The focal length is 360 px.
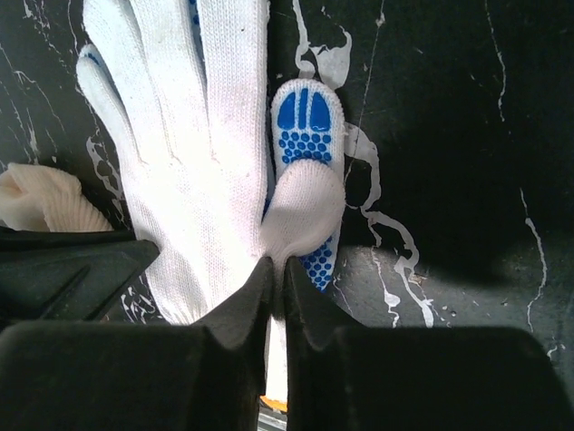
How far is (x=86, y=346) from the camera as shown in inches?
1.25

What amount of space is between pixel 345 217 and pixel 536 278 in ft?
0.23

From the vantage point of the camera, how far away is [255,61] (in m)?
0.13

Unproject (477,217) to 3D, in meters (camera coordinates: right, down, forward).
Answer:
(0.066, 0.001, 0.122)

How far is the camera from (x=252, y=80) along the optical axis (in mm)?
133

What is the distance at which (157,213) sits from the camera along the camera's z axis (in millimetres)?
191

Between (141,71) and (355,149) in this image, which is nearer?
(355,149)

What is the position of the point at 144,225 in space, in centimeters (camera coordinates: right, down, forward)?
(-8.1, 0.6, 20.1)

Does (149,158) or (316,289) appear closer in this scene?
(316,289)

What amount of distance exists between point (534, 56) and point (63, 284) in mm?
223

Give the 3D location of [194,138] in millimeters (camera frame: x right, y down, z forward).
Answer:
(-41, -34, 157)

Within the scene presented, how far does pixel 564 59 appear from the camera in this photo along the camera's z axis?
0.311ft

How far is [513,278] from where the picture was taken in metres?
0.12

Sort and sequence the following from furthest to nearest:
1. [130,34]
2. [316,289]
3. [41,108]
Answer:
[41,108]
[130,34]
[316,289]

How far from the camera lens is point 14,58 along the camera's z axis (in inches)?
9.38

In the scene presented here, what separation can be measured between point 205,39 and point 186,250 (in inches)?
4.17

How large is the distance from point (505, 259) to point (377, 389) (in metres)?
0.12

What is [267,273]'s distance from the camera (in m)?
0.12

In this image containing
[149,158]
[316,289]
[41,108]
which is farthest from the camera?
[41,108]

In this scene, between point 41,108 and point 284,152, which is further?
point 41,108

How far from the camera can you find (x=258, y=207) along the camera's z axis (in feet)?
0.48

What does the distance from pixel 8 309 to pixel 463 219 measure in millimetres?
220

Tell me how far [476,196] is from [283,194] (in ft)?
0.23
